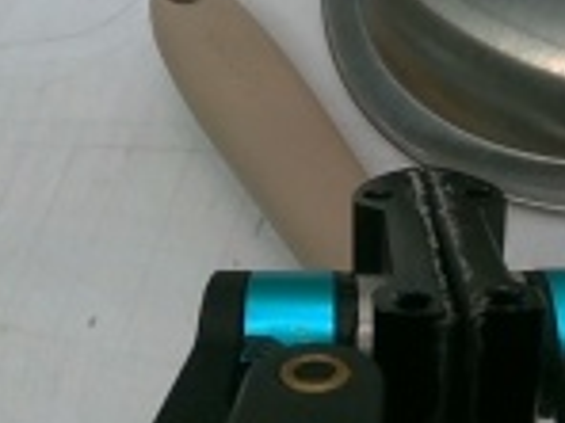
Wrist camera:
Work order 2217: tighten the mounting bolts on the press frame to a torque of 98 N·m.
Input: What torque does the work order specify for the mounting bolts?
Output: The work order specifies a torque of 98 N·m.
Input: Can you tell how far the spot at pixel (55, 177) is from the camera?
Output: 212mm
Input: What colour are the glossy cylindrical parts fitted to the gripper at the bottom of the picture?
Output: They are bright turquoise blue.
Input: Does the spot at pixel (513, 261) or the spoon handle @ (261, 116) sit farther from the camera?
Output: The spoon handle @ (261, 116)
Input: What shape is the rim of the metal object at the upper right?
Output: Curved, apparently circular
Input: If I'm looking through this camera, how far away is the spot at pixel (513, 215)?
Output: 141mm
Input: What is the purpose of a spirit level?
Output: A spirit level is used to check whether a surface is truly horizontal or vertical.
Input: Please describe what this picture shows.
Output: The picture shows part of a gripper in the foreground, with a utensil-like handle and a shiny metal item lying on a pale surface behind it.
